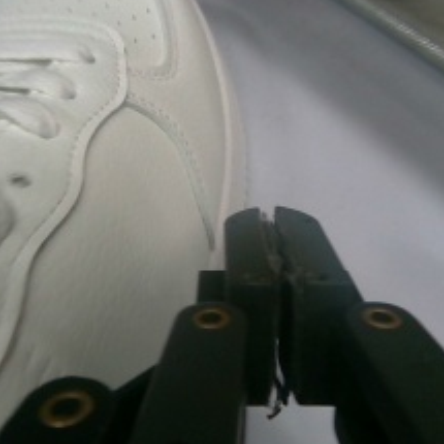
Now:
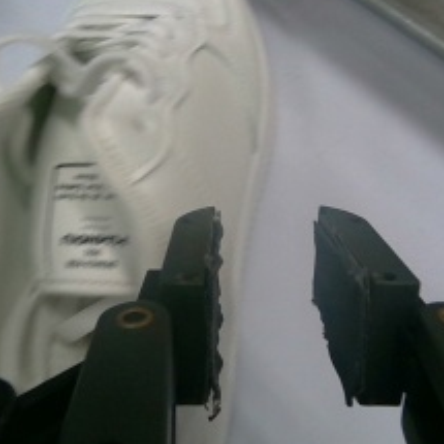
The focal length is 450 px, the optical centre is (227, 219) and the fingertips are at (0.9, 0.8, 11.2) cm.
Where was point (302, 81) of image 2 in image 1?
[282, 122]
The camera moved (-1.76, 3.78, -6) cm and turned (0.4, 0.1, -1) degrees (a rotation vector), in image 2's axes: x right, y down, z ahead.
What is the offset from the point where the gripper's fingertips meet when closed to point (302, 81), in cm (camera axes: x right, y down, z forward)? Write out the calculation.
Same point in image 1: (282, 122)
Lens distortion: small
Corrected for the turn = (282, 122) rotated by (-0.4, -0.1, 1) degrees = (283, 126)
Disparity in y = 126 − 81 = 45 px
Pixels from centre = 126 − 219 = -93 px
Depth = (focal length × move down − pixels from centre × move ahead) ÷ disparity = (450 × 3.78 − (-93) × (-6)) ÷ 45 = (1701 − 558) ÷ 45 = 1143 ÷ 45 = 25.4 cm
Right of the camera = (x − centre x) × depth ÷ focal length = (302 − 227) × 25.4 ÷ 450 = 4.2 cm
Down from the camera = (y − centre y) × depth ÷ focal length = (81 − 219) × 25.4 ÷ 450 = -7.8 cm
From the fingertips = (right, down, depth) − fingertips = (4.2, -7.8, 25.4) − (0.9, 0.8, 11.2) = (3.3, -8.6, 14.2) cm
Is that point where the fingertips would close? no
